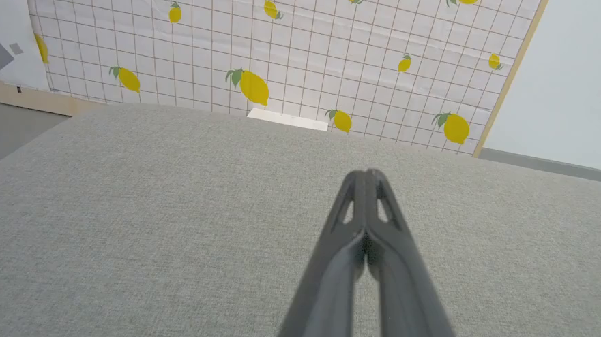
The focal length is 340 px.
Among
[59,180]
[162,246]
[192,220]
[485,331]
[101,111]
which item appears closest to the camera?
[485,331]

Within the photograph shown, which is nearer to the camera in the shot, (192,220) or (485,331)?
(485,331)

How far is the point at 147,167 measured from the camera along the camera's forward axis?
0.334 meters

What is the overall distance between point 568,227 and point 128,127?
19.70 inches

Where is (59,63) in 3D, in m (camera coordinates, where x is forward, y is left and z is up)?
(0.979, 0.653, 0.289)

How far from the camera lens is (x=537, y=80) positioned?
963mm

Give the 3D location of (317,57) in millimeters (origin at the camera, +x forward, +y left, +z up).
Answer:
(868, -46, 295)

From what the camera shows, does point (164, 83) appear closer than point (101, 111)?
No

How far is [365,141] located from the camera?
0.436 m

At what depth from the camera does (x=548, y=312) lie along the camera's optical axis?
0.746 ft

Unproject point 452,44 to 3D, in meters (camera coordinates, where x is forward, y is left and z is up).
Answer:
(0.796, -0.390, 0.323)

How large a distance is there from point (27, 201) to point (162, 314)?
163 millimetres

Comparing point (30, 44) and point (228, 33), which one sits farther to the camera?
point (30, 44)

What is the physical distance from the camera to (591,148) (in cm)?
105.5

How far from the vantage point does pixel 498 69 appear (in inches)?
31.90

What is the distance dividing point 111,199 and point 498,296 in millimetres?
317

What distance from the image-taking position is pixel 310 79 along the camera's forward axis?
0.904 meters

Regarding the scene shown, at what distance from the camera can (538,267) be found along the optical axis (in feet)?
0.864

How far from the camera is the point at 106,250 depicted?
249 mm

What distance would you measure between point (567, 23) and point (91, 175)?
120.3cm

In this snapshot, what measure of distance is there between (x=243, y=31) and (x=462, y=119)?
64.6 cm

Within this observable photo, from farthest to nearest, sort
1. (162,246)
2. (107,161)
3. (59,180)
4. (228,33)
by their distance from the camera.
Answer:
(228,33), (107,161), (59,180), (162,246)

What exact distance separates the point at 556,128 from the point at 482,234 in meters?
1.063
